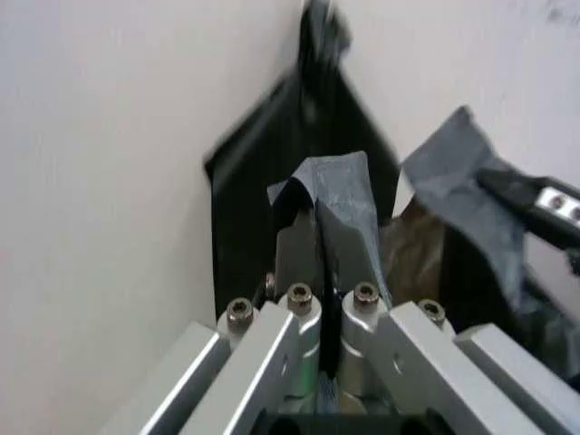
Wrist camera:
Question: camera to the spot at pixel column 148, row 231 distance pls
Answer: Approximately 15.5 in

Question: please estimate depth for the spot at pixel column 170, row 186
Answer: Approximately 15.1 in

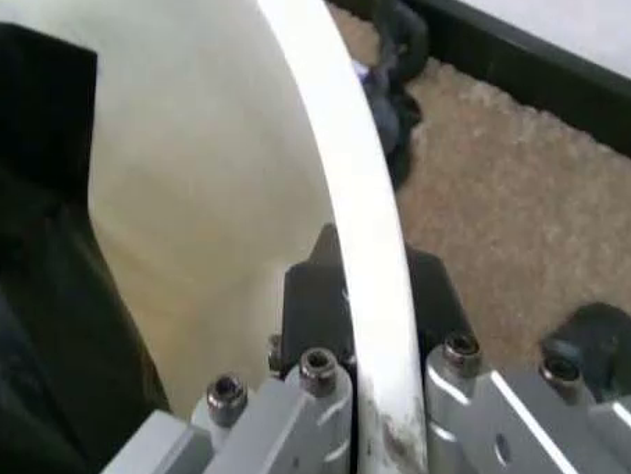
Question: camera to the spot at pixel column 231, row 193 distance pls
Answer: Approximately 7.7 in

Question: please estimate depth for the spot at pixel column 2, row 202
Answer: Approximately 7.2 in

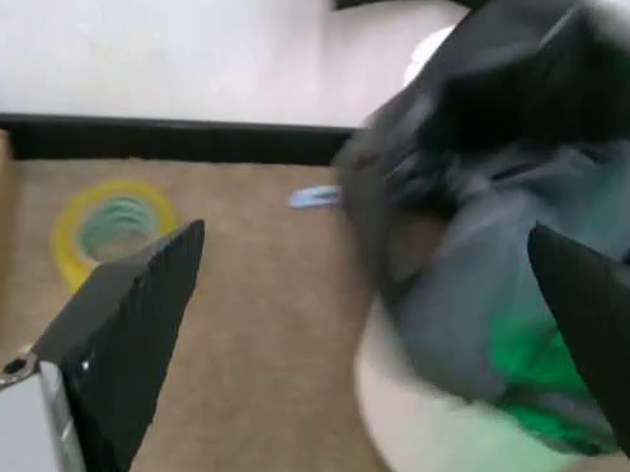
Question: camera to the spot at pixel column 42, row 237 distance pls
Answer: Approximately 19.1 in

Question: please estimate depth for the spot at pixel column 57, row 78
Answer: Approximately 19.5 in

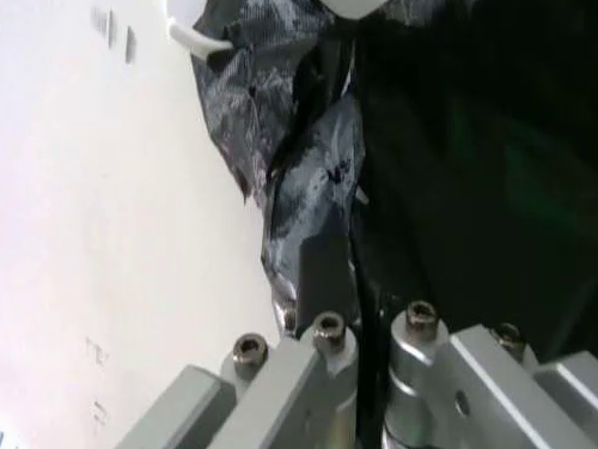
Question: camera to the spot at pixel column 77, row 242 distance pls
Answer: Approximately 13.1 in

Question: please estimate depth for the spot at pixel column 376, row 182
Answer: Approximately 5.3 in

